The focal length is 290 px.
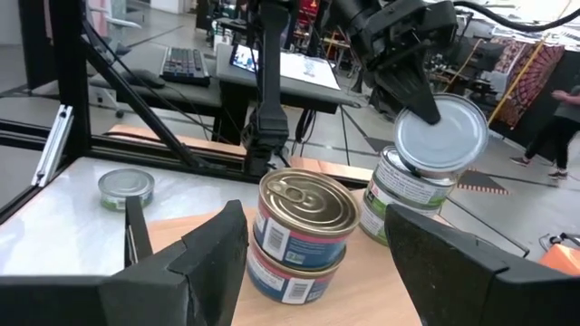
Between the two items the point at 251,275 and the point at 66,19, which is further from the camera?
the point at 66,19

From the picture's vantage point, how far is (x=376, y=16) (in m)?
0.291

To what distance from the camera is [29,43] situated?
2.623 m

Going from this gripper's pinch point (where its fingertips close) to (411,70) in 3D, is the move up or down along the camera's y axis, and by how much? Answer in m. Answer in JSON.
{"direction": "up", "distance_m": 0.118}

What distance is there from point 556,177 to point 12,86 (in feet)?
21.863

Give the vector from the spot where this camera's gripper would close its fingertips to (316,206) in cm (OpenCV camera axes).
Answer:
(0.6, 1.5, 12.1)

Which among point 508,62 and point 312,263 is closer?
point 312,263

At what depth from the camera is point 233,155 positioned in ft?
2.435

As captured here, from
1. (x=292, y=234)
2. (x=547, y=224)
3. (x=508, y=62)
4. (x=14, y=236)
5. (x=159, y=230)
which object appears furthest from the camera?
(x=508, y=62)

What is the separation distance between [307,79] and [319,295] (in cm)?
98.7

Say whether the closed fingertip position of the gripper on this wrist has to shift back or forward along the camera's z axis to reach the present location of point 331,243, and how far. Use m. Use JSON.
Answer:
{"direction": "forward", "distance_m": 0.104}

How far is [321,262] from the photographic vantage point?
0.723 feet

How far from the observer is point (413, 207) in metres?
0.323

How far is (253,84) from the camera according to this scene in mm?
908

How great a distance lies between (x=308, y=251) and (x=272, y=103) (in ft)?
1.505

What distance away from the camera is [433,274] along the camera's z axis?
7.7 centimetres

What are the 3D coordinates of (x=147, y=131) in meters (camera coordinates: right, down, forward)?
(-0.376, -0.084, 0.736)

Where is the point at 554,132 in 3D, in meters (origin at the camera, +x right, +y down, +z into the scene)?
(4.068, -0.505, 4.541)

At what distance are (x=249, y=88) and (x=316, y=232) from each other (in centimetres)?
79.2

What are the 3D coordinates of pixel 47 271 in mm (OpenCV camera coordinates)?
(-326, 140, 379)

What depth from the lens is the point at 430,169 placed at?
301 millimetres

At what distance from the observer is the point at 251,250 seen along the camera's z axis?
247 mm

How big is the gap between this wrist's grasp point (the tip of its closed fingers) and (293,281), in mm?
137

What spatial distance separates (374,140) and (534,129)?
127.64 inches

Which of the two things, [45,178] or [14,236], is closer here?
[14,236]

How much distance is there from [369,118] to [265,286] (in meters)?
4.479

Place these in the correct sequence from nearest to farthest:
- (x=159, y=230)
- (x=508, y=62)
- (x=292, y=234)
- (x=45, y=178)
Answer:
(x=292, y=234), (x=159, y=230), (x=45, y=178), (x=508, y=62)
